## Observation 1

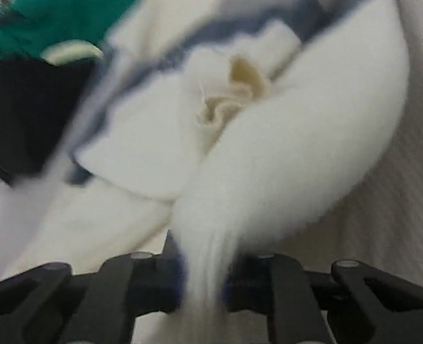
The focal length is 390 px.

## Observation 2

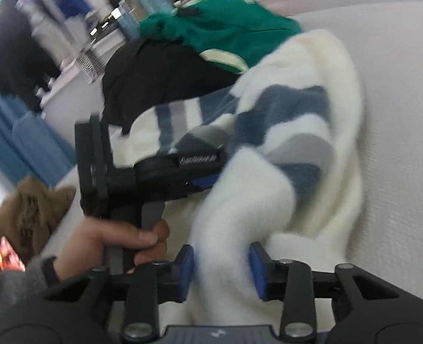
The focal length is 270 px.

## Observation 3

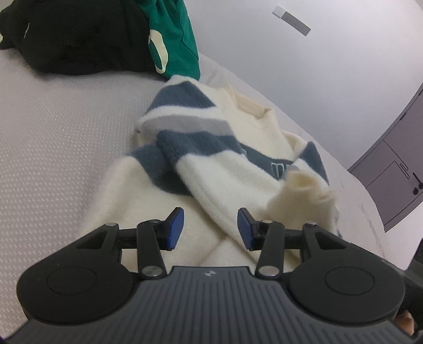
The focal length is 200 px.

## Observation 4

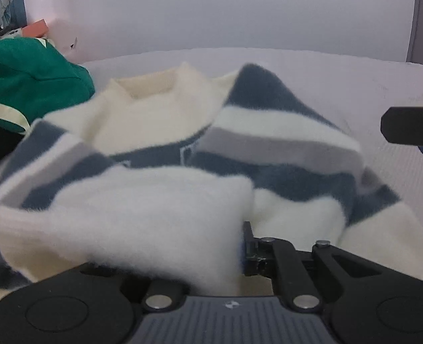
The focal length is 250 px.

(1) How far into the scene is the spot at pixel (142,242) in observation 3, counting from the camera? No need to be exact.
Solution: 8 cm
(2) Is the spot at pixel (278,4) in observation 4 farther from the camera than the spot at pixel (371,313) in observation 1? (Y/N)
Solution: Y
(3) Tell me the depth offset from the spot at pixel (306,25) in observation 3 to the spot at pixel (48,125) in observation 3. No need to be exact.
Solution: -103 cm
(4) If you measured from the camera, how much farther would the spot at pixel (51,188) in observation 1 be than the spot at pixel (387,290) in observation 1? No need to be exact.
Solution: 58 cm
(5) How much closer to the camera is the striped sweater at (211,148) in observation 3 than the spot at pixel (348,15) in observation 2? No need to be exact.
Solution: 36 cm
